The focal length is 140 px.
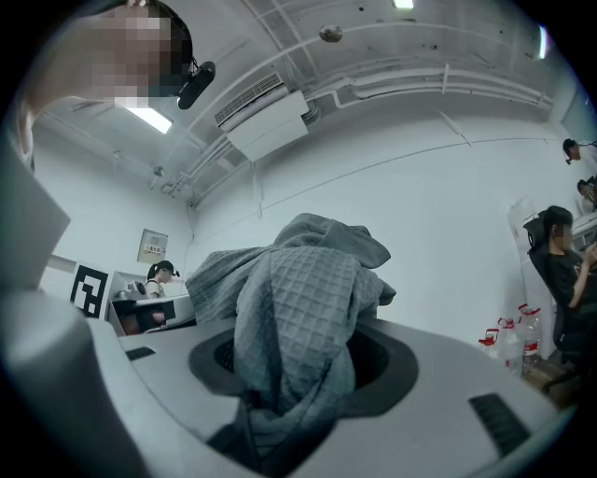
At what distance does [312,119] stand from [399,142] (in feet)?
3.730

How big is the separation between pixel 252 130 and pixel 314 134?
894 mm

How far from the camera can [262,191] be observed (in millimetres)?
1883

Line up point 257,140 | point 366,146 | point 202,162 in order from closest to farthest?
point 366,146
point 257,140
point 202,162

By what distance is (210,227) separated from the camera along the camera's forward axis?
2243mm

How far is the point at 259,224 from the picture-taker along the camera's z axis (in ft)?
5.626

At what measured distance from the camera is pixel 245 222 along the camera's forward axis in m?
1.844

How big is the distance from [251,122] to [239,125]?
0.151 m

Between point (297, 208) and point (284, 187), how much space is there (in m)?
0.407

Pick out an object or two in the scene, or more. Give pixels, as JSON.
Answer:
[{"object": "cloth", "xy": [299, 307]}]

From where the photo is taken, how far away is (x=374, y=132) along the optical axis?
1.367 metres

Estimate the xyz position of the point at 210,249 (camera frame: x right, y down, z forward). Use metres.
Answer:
(-1.475, 0.151, 2.079)

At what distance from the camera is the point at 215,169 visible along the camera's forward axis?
219.4cm

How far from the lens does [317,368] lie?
55mm

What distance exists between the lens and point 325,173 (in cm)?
150.2

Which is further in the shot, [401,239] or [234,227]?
[234,227]

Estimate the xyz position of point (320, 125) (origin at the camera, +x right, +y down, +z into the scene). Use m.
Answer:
(0.290, -1.684, 1.725)

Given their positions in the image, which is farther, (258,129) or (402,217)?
(258,129)
